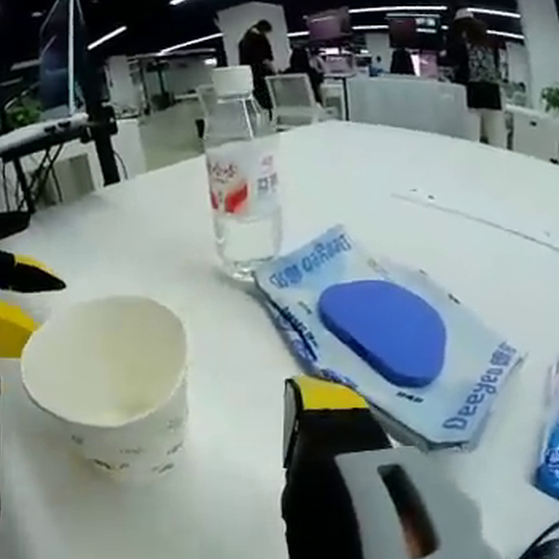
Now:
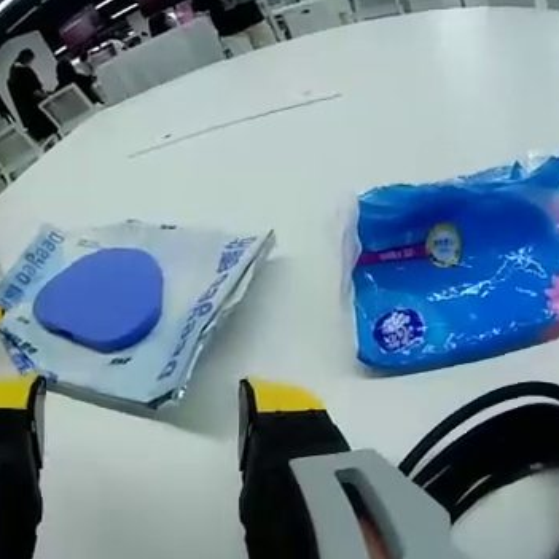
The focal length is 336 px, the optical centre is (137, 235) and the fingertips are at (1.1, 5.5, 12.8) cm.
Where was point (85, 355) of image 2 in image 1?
[373, 376]
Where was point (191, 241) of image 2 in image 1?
[472, 323]
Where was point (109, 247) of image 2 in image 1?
[399, 284]
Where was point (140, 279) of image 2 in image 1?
[430, 333]
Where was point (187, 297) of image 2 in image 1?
[466, 369]
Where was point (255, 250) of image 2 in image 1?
[515, 361]
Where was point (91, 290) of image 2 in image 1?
[385, 318]
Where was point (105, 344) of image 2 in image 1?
[395, 376]
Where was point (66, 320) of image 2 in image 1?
[357, 333]
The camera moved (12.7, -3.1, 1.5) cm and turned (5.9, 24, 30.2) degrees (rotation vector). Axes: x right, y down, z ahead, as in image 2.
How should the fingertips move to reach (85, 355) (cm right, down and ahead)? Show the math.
Same point in image 1: (373, 376)
Lens distortion: too large to triangulate
Depth ≈ 17.6 cm
Right of the camera ≈ -2.9 cm
Down from the camera ≈ 6.7 cm
From the fingertips = (right, down, depth) − fingertips = (-2.9, 6.7, 17.6) − (1.1, 5.5, 12.8) = (-4.0, 1.2, 4.8) cm
Would the fingertips close on that exact spot? no
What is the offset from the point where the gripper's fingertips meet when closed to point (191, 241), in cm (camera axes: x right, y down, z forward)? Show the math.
Same point in image 1: (472, 323)
Lens distortion: too large to triangulate
Depth ≈ 20.3 cm
Right of the camera = (x − centre x) × depth / focal length = (191 − 137) × 20.3 / 336 = 3.3 cm
Down from the camera = (y − centre y) × depth / focal length = (241 − 235) × 20.3 / 336 = 0.4 cm
From the fingertips = (right, down, depth) − fingertips = (3.3, 0.4, 20.3) − (1.1, 5.5, 12.8) = (2.2, -5.1, 7.5) cm
Would the fingertips close on that exact spot? no
